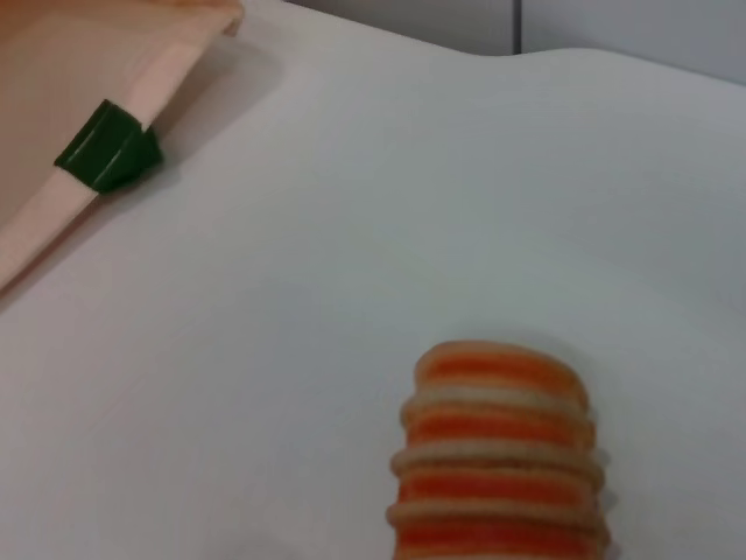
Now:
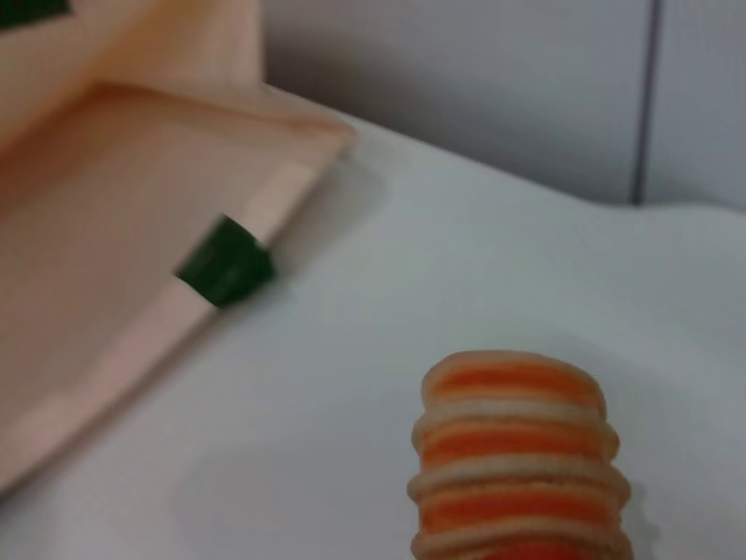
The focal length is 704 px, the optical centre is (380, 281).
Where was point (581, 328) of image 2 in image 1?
[453, 174]
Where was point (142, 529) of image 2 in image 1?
[19, 391]
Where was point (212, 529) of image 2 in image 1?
[90, 385]
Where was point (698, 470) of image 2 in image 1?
[556, 289]
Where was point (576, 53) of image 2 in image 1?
out of view
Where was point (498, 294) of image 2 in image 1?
[375, 150]
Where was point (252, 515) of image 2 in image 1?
[130, 369]
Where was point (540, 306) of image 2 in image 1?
[415, 157]
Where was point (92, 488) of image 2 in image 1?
out of view
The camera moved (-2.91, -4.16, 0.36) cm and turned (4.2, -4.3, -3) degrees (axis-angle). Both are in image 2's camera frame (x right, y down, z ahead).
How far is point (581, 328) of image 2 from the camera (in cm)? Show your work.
Same point in image 1: (453, 174)
Lens distortion: small
Without the rotation = (453, 174) rotated by (-4.2, 4.3, 3) degrees = (510, 231)
Parallax in y = 231 - 328 = -97 px
Pixels from centre = 231 - 281 = -50 px
Depth = (focal length × move down - pixels from centre × move ahead) / parallax = (704 × (-4.16) - (-50) × 0.36) / (-97) = (-2928.64 - (-18)) / (-97) = -2910.64 / (-97) = 30.0 cm
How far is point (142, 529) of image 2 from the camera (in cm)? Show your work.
Same point in image 1: (19, 391)
Lens distortion: small
Without the rotation = (19, 391) rotated by (-4.2, 4.3, 3) degrees = (73, 422)
Parallax in y = 422 - 529 = -107 px
Pixels from centre = 422 - 281 = 141 px
Depth = (focal length × move down - pixels from centre × move ahead) / parallax = (704 × (-4.16) - 141 × 0.36) / (-107) = (-2928.64 - 50.76) / (-107) = -2979.4 / (-107) = 27.8 cm
